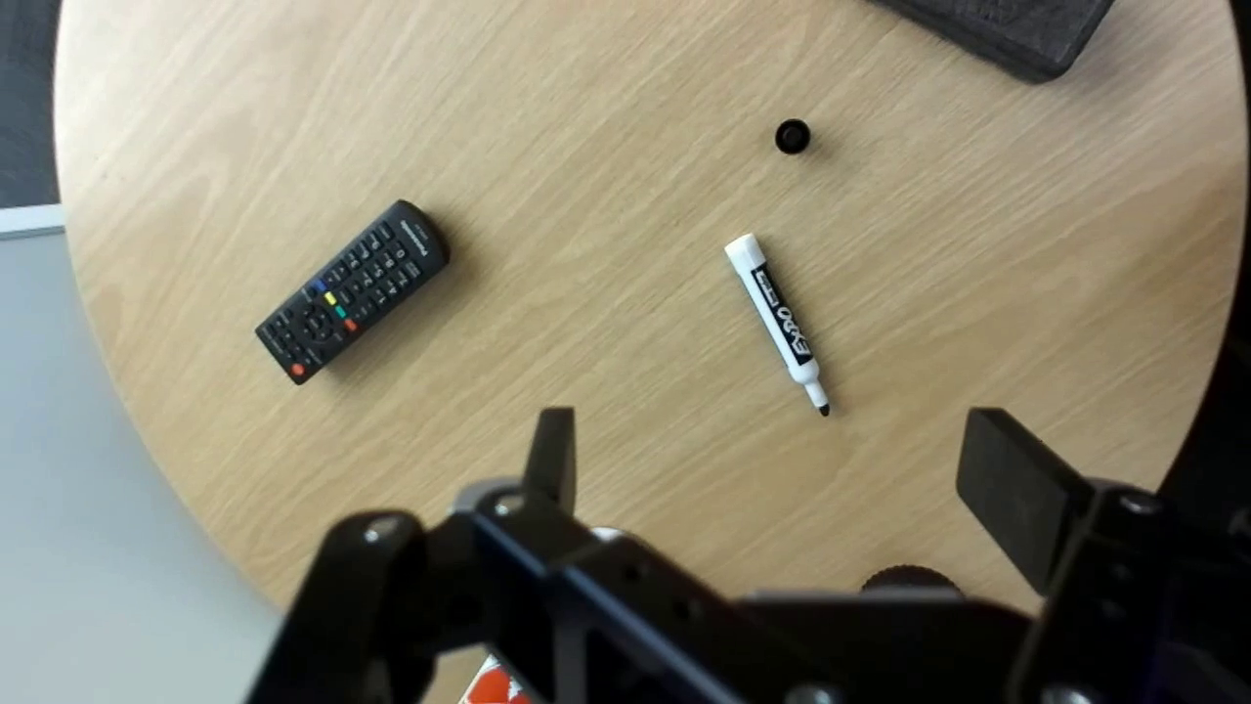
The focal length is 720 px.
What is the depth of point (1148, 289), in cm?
38.0
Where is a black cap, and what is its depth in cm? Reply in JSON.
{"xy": [792, 137], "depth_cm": 37.7}
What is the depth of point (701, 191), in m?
0.424
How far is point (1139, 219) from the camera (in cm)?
37.2
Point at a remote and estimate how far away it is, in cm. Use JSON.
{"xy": [353, 292], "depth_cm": 47.1}
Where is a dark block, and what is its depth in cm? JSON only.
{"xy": [1006, 28], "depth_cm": 34.0}
